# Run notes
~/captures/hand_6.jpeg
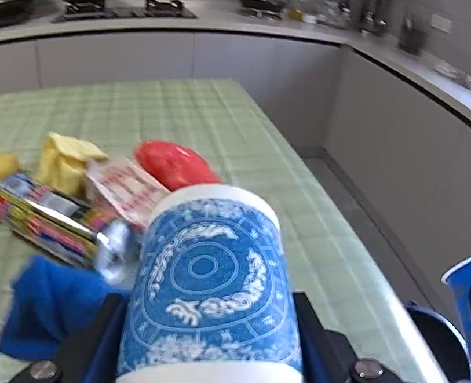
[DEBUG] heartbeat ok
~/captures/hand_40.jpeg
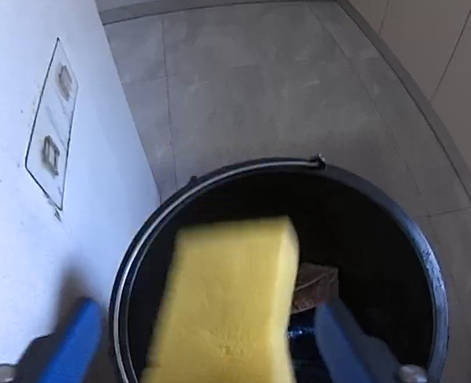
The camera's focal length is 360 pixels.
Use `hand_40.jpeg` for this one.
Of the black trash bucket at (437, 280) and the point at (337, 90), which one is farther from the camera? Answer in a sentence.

The point at (337, 90) is further away.

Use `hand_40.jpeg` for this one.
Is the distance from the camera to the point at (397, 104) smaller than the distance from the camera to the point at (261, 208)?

No.

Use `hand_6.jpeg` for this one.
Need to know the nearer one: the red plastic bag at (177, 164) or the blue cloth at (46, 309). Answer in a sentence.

It's the blue cloth.

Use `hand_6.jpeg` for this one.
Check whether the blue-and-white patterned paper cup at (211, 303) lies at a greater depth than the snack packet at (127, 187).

No.

